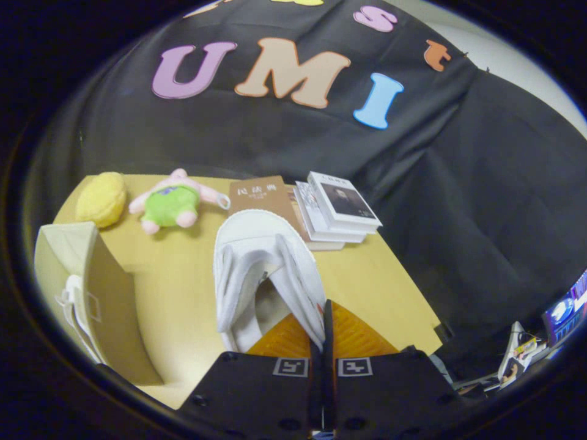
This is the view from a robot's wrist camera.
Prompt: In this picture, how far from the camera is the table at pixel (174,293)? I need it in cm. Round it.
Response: Around 31 centimetres.

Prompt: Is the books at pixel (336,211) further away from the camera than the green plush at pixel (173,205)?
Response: Yes.

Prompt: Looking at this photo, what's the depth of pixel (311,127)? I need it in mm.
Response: Around 736 millimetres.

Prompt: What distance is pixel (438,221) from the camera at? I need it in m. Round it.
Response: Around 0.77 metres.

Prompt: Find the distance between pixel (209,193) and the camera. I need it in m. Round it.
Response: Around 0.48 metres.

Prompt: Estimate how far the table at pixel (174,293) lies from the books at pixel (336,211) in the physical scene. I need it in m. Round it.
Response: Around 0.44 metres.

